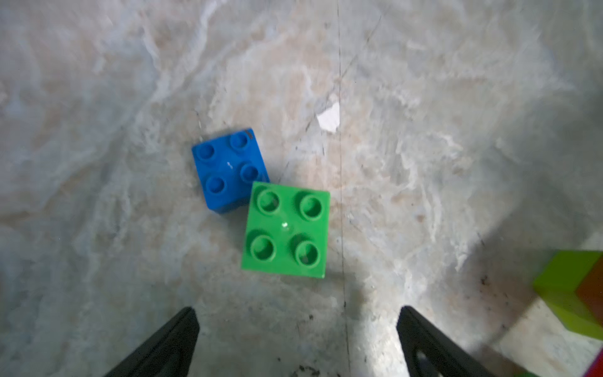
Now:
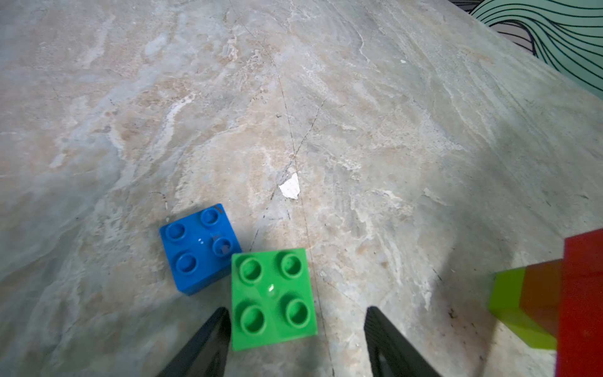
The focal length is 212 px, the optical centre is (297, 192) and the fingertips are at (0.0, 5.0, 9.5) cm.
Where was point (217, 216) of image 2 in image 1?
[247, 142]
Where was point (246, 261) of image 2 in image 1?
[265, 191]
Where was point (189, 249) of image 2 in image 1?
[218, 172]
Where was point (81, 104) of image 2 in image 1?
[113, 1]
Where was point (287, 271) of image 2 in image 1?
[305, 212]
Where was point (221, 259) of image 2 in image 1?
[247, 185]
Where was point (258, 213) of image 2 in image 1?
[291, 143]
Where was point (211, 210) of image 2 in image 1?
[241, 134]
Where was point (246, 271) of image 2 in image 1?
[263, 202]
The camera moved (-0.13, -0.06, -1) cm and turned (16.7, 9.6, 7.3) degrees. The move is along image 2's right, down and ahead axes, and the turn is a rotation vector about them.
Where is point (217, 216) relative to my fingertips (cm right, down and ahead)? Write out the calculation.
Match in image 1: (247, 142)
Lens distortion: small
Without the rotation = (247, 142) rotated by (-16.7, -9.6, -7.3) degrees = (207, 213)
Disparity in x = 207 - 217 = -10 px
Pixels from centre = 207 - 297 = -90 px
Depth = (focal length * move right - pixels from centre * move ahead) / disparity = (212 * (-0.13) - (-90) * (-1)) / (-10) = (-27.56 - 90) / (-10) = -117.56 / (-10) = 11.8 cm
Right of the camera = (x - centre x) * depth / focal length = (217 - 297) * 11.8 / 212 = -4.5 cm
Down from the camera = (y - centre y) * depth / focal length = (216 - 192) * 11.8 / 212 = 1.3 cm
Offset = (right, down, depth) - fingertips = (-4.5, 1.3, 11.8) - (0.0, 5.0, 9.5) = (-4.5, -3.7, 2.3) cm
Would the fingertips close on that exact spot? no
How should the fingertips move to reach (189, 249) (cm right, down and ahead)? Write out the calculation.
Match in image 1: (218, 172)
Lens distortion: small
Without the rotation = (218, 172) rotated by (-16.7, -9.6, -7.3) degrees = (174, 249)
Disparity in x = 174 - 189 = -15 px
Pixels from centre = 174 - 297 = -123 px
Depth = (focal length * move right - pixels from centre * move ahead) / disparity = (212 * (-0.13) - (-123) * (-1)) / (-15) = (-27.56 - 123) / (-15) = -150.56 / (-15) = 10.0 cm
Right of the camera = (x - centre x) * depth / focal length = (189 - 297) * 10.0 / 212 = -5.1 cm
Down from the camera = (y - centre y) * depth / focal length = (249 - 192) * 10.0 / 212 = 2.7 cm
Offset = (right, down, depth) - fingertips = (-5.1, 2.7, 10.0) - (0.0, 5.0, 9.5) = (-5.1, -2.3, 0.5) cm
Would the fingertips close on that exact spot? no
